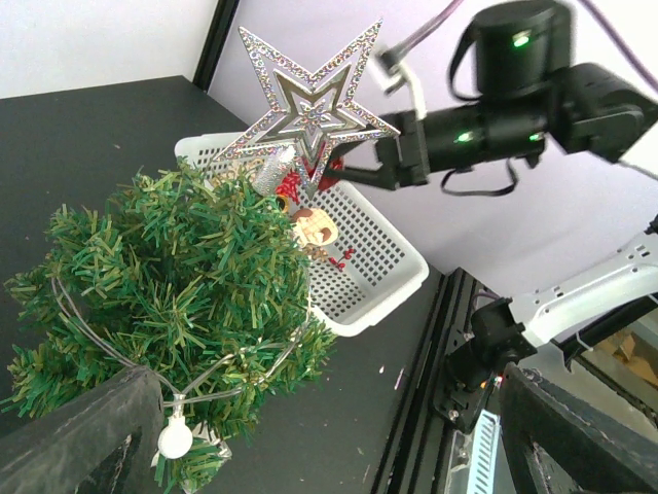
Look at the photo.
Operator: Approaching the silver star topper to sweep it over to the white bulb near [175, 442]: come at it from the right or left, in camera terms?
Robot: right
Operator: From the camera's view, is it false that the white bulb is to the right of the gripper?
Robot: yes
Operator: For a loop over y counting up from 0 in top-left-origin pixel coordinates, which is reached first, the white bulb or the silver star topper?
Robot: the silver star topper
